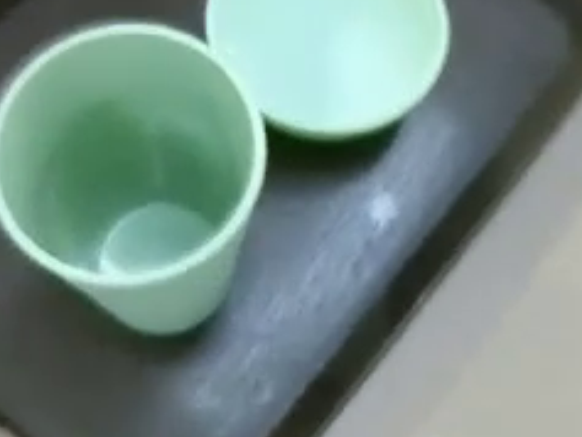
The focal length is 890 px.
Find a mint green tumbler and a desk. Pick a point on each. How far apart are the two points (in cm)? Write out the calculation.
Mint green tumbler: at (126, 177), depth ~ 39.1 cm
Desk: at (477, 401), depth ~ 42.5 cm
Offset in the image plane ~ 19.5 cm
Depth offset = 42.5 - 39.1 = 3.4 cm
Total distance = sqrt(offset in the image plane**2 + depth offset**2) = sqrt(19.5**2 + 3.4**2) = 19.8 cm
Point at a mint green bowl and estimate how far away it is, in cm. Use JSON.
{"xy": [327, 28], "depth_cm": 41.2}
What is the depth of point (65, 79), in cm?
29.1
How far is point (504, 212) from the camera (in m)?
0.448
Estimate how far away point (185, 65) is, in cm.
29.2
